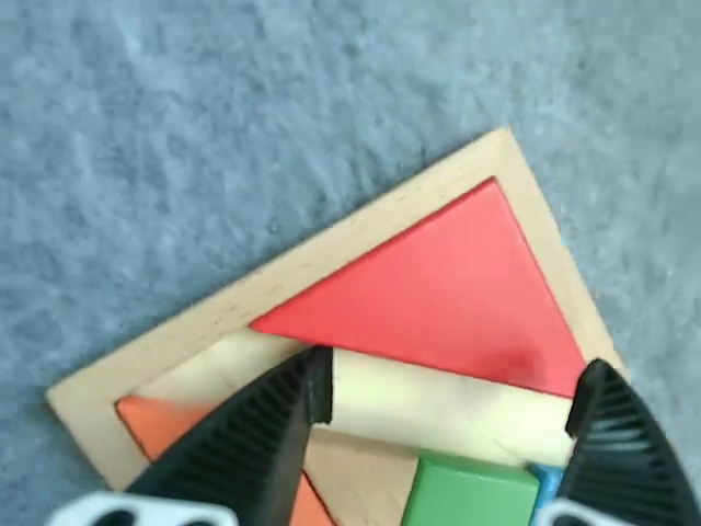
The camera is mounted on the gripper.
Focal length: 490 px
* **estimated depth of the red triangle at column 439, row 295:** 13 centimeters
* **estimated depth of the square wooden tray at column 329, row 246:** 13 centimeters
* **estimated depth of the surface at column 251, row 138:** 13 centimeters
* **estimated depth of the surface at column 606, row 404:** 10 centimeters
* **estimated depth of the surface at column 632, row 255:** 16 centimeters
